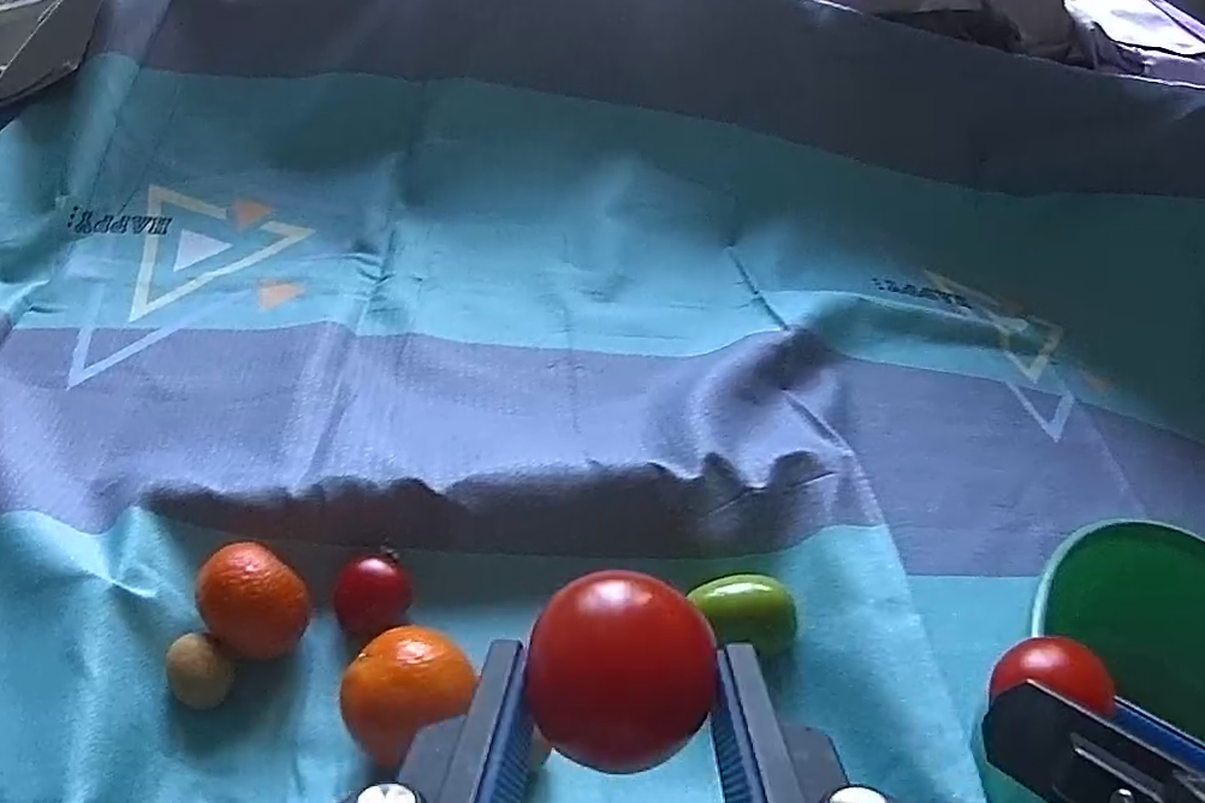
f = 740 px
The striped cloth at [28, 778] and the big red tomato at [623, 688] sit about 8.3 inches from each other.
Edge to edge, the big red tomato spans 1.1 inches.
